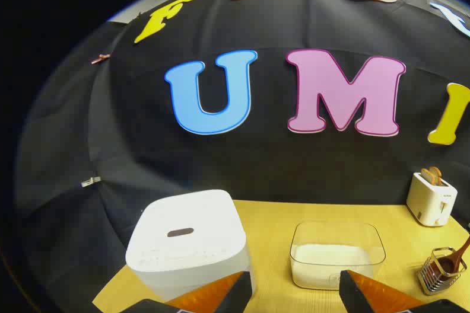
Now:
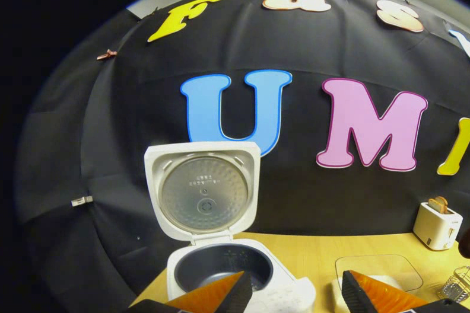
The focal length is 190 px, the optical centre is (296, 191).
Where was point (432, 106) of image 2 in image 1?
[412, 70]
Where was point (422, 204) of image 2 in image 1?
[415, 174]
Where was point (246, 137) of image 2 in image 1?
[221, 110]
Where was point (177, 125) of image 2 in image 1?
[165, 108]
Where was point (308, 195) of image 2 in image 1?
[286, 162]
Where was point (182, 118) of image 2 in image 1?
[168, 101]
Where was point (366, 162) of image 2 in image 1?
[340, 127]
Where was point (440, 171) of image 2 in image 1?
[431, 138]
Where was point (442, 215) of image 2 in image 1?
[433, 187]
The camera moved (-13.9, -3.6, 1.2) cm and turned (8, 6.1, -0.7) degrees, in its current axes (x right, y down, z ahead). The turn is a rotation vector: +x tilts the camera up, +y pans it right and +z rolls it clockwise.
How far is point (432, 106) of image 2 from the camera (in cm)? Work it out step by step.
In image 1: (412, 70)
Lens distortion: too large to triangulate
Depth by eye ≈ 44.7 cm
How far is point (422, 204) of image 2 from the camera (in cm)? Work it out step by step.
In image 1: (415, 174)
Lens distortion: too large to triangulate
Depth by eye ≈ 63.8 cm
